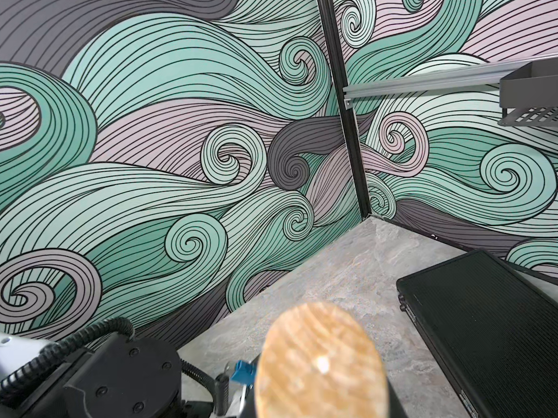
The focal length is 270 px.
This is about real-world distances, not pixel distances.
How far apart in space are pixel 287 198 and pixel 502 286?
1.830ft

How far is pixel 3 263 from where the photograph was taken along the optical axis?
57.5cm

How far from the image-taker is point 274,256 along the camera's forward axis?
84.0cm

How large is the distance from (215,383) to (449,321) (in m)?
0.483

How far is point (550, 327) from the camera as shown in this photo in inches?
14.36

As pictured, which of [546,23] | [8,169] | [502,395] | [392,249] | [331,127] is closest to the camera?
[502,395]

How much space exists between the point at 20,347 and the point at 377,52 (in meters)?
0.791

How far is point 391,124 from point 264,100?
35.7 centimetres

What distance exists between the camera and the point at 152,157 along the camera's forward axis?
2.108 feet

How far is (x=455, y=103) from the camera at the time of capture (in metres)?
0.557

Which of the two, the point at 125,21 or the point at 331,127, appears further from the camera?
the point at 331,127

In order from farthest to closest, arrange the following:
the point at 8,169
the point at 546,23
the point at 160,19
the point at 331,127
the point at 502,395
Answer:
the point at 331,127 → the point at 160,19 → the point at 8,169 → the point at 546,23 → the point at 502,395

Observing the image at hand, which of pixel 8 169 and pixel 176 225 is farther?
pixel 176 225

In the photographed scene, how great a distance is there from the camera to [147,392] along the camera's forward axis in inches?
8.29

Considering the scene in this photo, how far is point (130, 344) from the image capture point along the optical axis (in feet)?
0.764

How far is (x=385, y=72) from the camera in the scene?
0.670m

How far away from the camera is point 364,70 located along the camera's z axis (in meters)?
0.726

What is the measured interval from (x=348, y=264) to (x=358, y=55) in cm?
54.4

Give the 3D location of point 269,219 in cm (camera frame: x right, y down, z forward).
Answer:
(-2.0, 2.6, 80.8)

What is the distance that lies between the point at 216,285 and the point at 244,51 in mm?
568

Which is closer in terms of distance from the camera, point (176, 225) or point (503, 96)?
point (503, 96)

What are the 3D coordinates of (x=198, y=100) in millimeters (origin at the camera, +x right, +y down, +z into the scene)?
(-180, -236, 657)

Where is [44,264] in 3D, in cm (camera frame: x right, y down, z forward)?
(-44.5, 9.8, 60.0)
